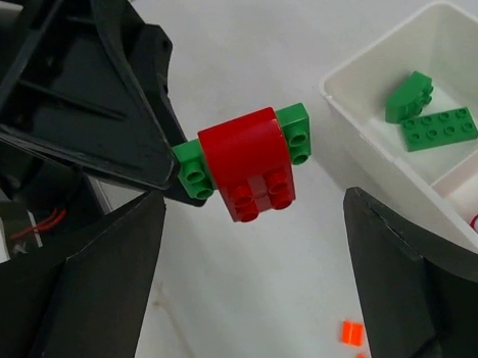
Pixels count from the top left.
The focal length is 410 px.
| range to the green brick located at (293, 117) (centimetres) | 17 |
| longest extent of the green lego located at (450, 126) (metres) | 0.06 |
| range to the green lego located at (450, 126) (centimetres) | 37 |
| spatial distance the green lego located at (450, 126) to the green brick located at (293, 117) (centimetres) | 25 |
